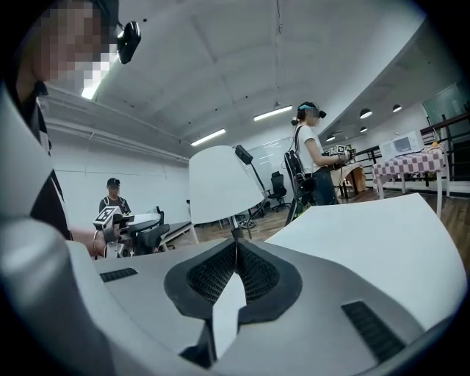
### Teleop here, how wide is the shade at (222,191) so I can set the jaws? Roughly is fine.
Close to 153 mm.

